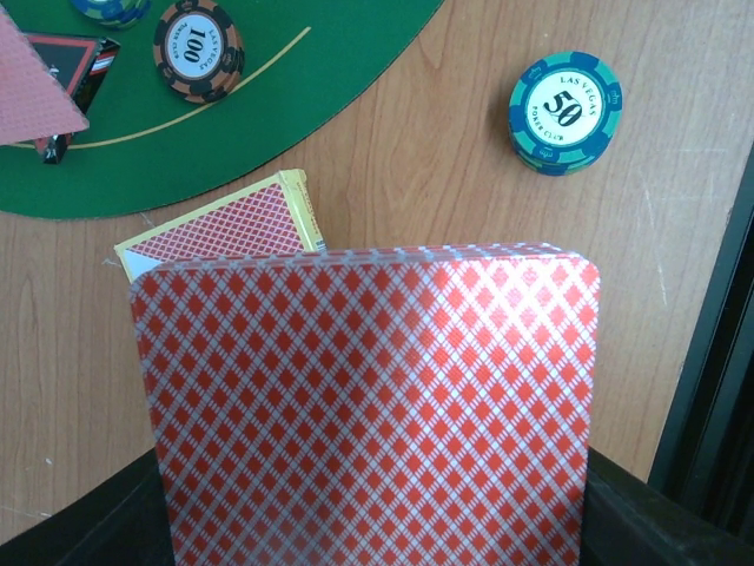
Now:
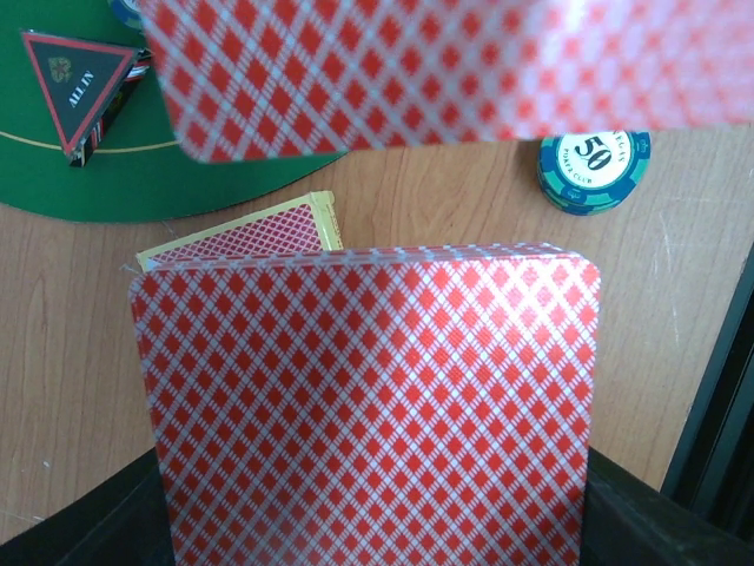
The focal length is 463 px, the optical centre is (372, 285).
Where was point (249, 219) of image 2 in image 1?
[221, 203]
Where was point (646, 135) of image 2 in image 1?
[616, 85]
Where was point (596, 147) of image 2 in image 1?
[566, 103]
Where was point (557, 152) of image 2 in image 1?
[526, 111]
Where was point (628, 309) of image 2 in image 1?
[612, 269]
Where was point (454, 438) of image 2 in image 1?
moved
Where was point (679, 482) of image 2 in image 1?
[678, 445]
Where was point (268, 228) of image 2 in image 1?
[240, 210]
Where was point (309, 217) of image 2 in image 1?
[280, 196]
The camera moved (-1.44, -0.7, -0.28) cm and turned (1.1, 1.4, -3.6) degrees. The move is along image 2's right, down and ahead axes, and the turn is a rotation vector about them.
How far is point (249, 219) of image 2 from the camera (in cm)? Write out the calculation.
Match in image 1: (221, 203)
Lens distortion: small
Corrected for the turn = (221, 203) rotated by (-1.1, -1.4, 3.6) degrees = (214, 202)
Parallax in x = 214 - 249 = -35 px
Pixels from centre = 214 - 372 = -158 px
Depth = (focal length * move right - pixels from centre * move ahead) / parallax = (463 * (-1.44) - (-158) * (-0.28)) / (-35) = (-666.72 - 44.24) / (-35) = -710.96 / (-35) = 20.3 cm
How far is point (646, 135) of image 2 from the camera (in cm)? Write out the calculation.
Match in image 1: (616, 85)
Lens distortion: small
Corrected for the turn = (616, 85) rotated by (-1.1, -1.4, 3.6) degrees = (611, 113)
Parallax in x = 611 - 646 = -35 px
Pixels from centre = 611 - 372 = 239 px
Depth = (focal length * move right - pixels from centre * move ahead) / parallax = (463 * (-1.44) - 239 * (-0.28)) / (-35) = (-666.72 - (-66.92)) / (-35) = -599.8 / (-35) = 17.1 cm
